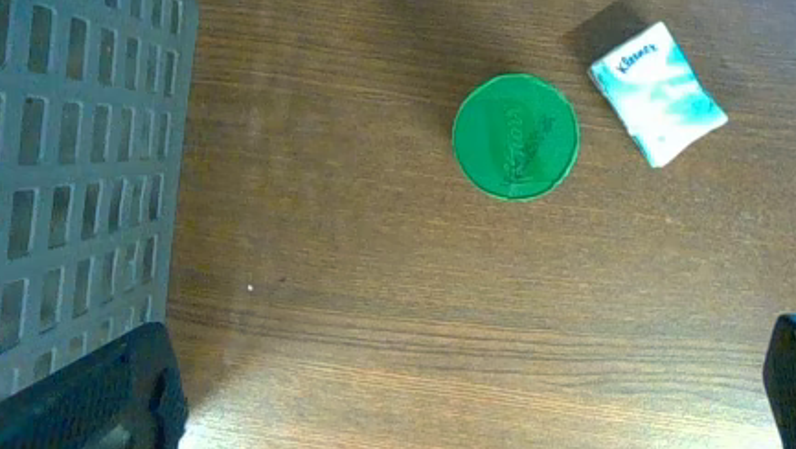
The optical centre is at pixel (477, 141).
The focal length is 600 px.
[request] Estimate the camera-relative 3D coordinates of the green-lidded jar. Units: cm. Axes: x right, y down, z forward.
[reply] (2.1, -0.6, 31.0)
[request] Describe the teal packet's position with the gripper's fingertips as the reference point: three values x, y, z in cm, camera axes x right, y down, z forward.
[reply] (10.3, -7.3, 26.6)
